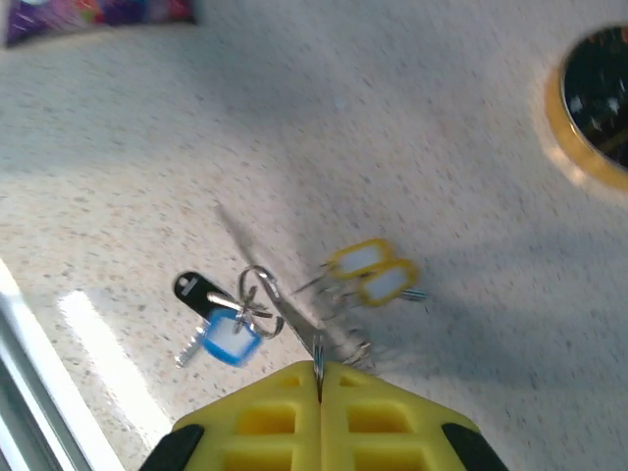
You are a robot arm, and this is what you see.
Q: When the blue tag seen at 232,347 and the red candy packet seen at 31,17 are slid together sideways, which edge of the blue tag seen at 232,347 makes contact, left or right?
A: Left.
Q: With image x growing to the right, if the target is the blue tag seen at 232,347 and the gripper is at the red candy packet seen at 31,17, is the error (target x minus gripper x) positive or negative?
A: Positive.
